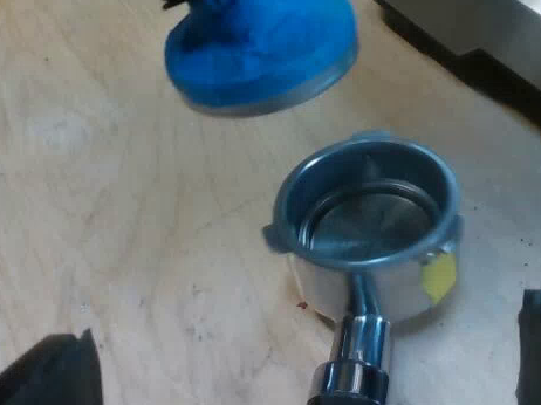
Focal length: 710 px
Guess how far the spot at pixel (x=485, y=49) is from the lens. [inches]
It's about 11.2 inches away.

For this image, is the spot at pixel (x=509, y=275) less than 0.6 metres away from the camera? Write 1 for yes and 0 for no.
1

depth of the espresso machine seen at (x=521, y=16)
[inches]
10.4 inches.

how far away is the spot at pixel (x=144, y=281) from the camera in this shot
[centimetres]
About 26.7 centimetres.

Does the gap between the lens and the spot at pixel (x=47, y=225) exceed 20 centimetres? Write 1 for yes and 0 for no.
1

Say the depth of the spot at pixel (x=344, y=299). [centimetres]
It's 21.9 centimetres away.

